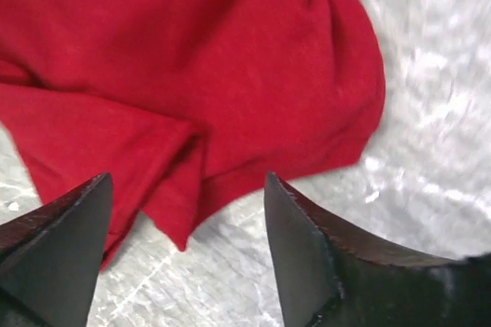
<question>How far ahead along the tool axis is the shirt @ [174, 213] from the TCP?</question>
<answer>Approx. 1.0 inches</answer>
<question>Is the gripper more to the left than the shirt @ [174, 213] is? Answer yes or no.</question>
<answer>No</answer>
